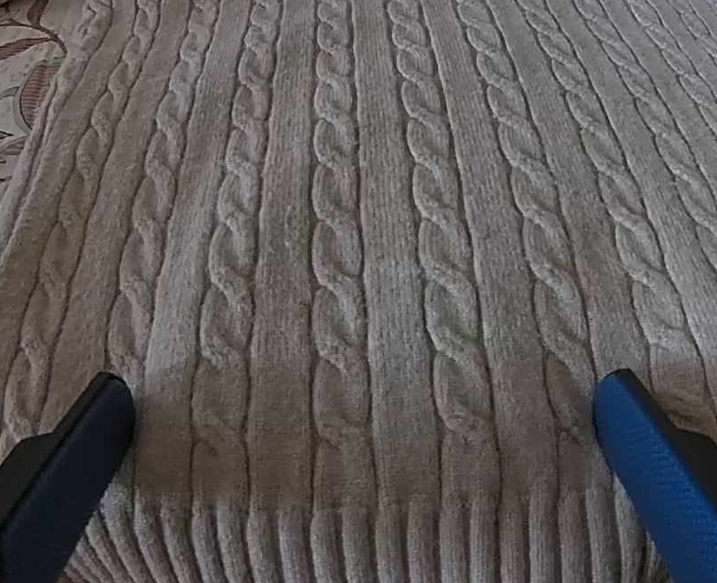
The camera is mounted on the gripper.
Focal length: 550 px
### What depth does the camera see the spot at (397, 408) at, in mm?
110

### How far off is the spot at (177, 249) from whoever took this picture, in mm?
132

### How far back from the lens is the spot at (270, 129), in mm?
153

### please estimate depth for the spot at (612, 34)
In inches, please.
7.1

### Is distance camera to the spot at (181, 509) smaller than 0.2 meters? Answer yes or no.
Yes

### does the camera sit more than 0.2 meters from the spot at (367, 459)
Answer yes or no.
No

